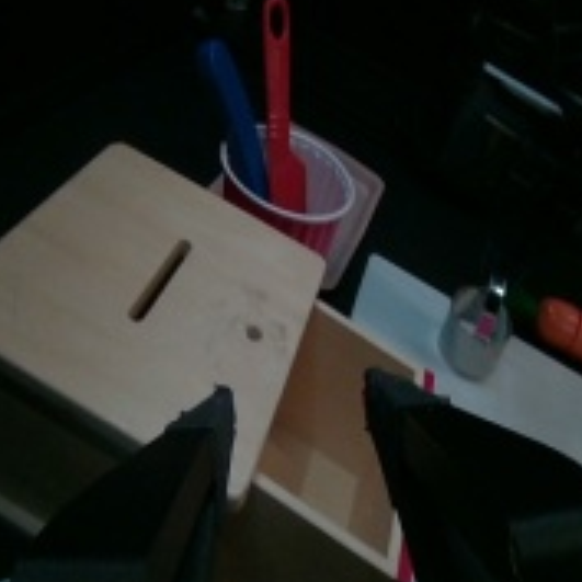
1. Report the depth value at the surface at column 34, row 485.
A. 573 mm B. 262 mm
B
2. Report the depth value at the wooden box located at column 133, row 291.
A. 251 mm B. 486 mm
A
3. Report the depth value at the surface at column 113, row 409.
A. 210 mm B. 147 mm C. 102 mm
A
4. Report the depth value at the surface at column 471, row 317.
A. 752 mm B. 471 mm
B
